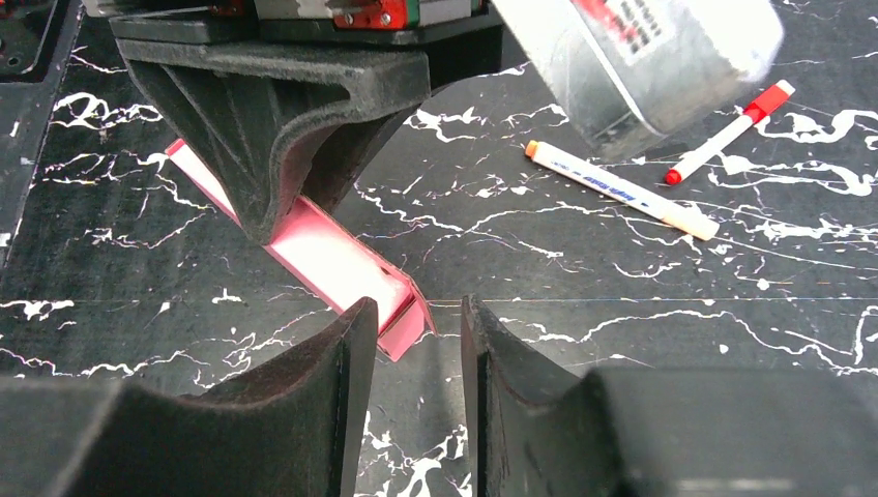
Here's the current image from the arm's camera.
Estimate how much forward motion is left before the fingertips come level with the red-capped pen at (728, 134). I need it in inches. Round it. Approx. 6 inches.
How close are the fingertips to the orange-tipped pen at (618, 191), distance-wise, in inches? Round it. About 7 inches from the orange-tipped pen at (618, 191).
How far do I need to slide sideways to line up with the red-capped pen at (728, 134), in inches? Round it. 8 inches right or so.
